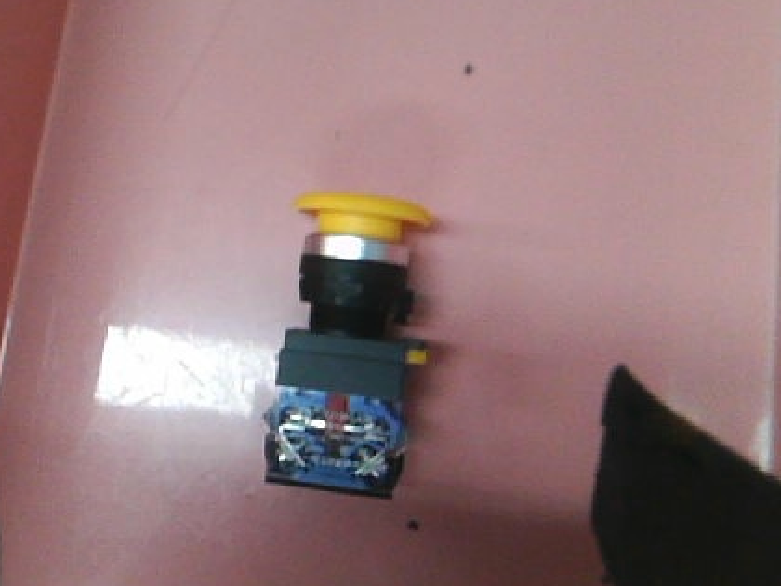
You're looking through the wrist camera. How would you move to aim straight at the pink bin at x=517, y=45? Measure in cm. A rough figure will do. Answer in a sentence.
Aligning the claw with the pink bin at x=517, y=45 in the end effector's frame takes 7 centimeters to the right and 3 centimeters up.
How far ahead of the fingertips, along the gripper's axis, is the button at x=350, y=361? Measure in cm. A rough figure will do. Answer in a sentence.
For the fingertips to be even with the button at x=350, y=361, the arm must advance 11 centimeters.
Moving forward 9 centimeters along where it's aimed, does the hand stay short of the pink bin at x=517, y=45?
Yes.
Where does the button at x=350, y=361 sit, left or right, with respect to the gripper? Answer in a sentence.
Compared with the jaws, the button at x=350, y=361 is off to the right.
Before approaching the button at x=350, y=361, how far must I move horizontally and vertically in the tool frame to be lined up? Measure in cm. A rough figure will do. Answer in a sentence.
To line the gripper up with the button at x=350, y=361 in its own frame, it should move 2 centimeters to the right and 4 centimeters down.
